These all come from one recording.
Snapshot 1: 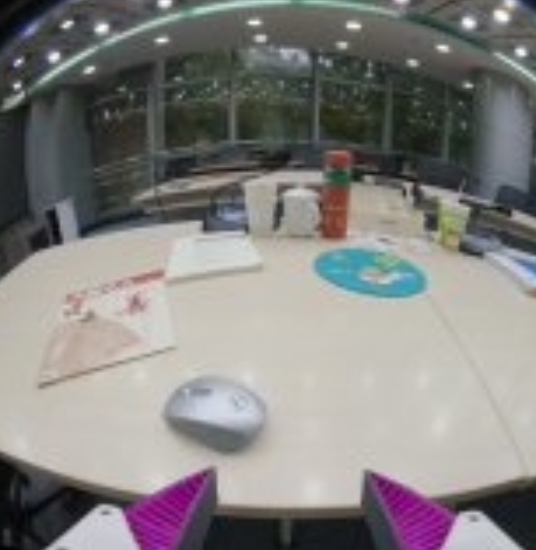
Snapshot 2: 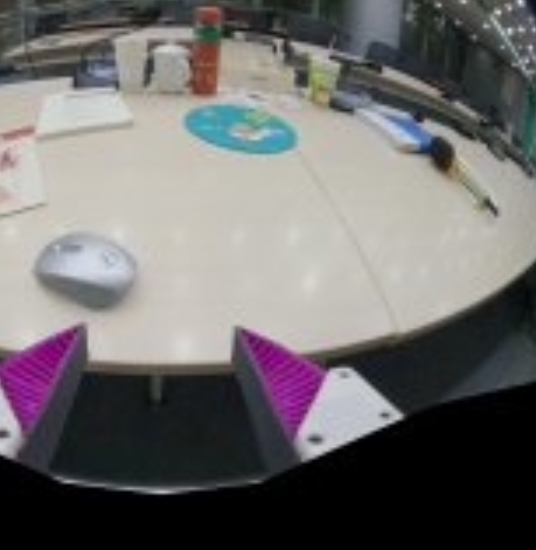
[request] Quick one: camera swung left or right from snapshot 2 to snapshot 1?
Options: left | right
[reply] left
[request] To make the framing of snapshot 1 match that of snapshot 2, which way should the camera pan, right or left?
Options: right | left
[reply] right
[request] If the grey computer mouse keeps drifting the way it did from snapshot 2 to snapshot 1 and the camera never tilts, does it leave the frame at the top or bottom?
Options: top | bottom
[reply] bottom
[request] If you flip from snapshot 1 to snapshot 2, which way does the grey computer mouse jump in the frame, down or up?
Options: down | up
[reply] up
